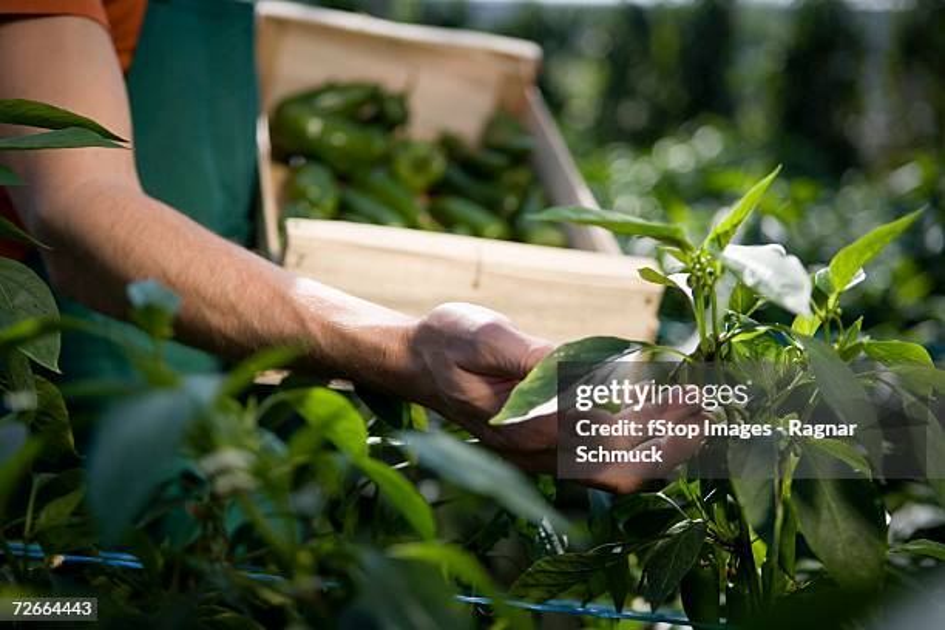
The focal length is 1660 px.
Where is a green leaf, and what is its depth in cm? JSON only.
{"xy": [480, 474], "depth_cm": 89.8}
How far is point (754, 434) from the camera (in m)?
1.152
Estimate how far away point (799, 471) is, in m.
1.138
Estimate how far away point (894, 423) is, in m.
1.204
